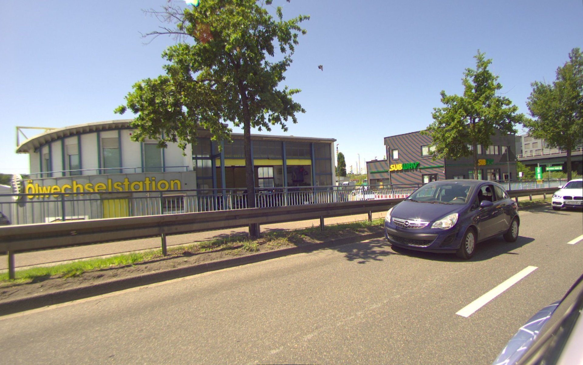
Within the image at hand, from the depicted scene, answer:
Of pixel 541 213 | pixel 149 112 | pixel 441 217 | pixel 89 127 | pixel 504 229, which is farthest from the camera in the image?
pixel 89 127

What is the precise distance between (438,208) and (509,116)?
447 inches

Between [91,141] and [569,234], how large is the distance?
2155cm

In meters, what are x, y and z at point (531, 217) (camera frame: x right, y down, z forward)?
(8.96, 1.37, 11.06)

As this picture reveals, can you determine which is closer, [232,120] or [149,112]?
[149,112]

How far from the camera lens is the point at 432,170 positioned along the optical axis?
106 ft

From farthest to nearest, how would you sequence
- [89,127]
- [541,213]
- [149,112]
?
1. [89,127]
2. [541,213]
3. [149,112]

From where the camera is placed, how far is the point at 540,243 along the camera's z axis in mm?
6825

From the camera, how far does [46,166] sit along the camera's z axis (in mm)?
18996

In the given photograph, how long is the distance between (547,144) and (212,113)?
23.6 m

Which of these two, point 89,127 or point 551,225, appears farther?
point 89,127

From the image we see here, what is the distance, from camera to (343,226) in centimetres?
827

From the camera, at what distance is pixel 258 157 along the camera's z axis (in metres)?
23.9

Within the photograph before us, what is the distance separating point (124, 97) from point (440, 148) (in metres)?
14.4

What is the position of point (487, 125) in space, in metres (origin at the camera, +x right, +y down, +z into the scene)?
(10.02, -2.60, 15.14)

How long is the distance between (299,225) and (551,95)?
21183mm

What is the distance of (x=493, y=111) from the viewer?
42.8ft

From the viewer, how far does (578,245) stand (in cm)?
663

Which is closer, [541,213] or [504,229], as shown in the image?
[504,229]

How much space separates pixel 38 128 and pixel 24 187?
189 inches

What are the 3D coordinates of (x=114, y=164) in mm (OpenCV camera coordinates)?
(-10208, -845, 17797)

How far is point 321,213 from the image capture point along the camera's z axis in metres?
7.35

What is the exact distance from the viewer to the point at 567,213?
40.4ft
